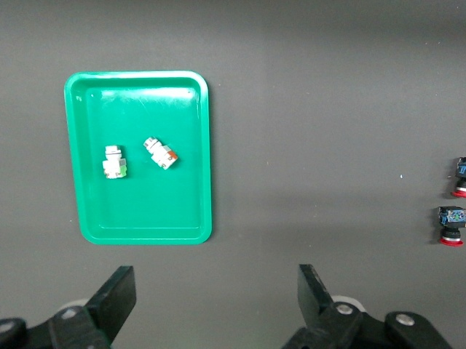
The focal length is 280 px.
[INFO] the green tray_width (centimeters): 26.6
[INFO] estimated depth of the green tray (centimeters): 57.9
